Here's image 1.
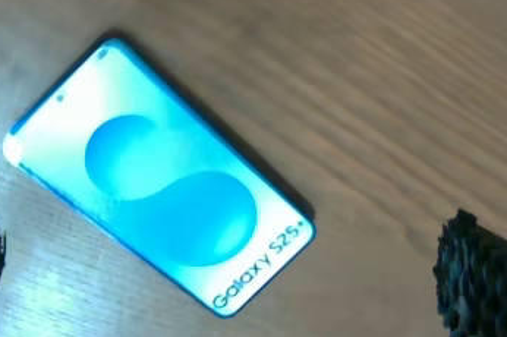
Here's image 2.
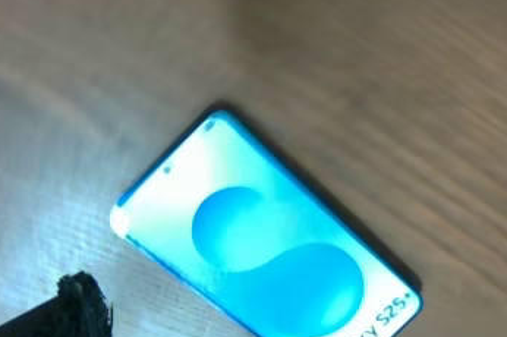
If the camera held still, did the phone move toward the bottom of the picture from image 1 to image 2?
yes

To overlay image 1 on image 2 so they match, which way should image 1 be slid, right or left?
right

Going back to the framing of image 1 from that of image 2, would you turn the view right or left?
right

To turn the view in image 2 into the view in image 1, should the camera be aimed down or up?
down

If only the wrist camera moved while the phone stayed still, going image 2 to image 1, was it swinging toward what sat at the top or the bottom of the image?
the bottom

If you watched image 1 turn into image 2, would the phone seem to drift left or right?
right

